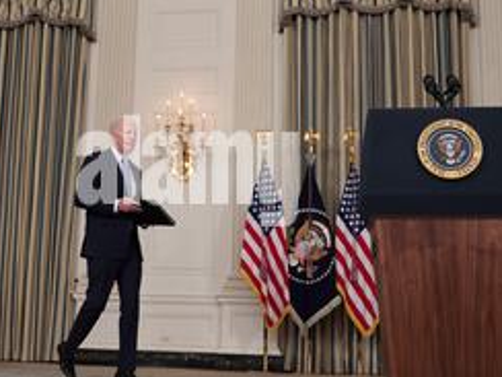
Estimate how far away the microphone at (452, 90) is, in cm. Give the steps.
Opposite edges: (453, 73), (451, 106)
True span across the view ≈ 11.5 cm
Apparent span = √((453 − 451)² + (106 − 73)²) = 33 px
Focal length ≈ 740 px
Distance from the camera = focal length × true span ÷ apparent span = 740 × 11.5 ÷ 33 = 257.9 cm
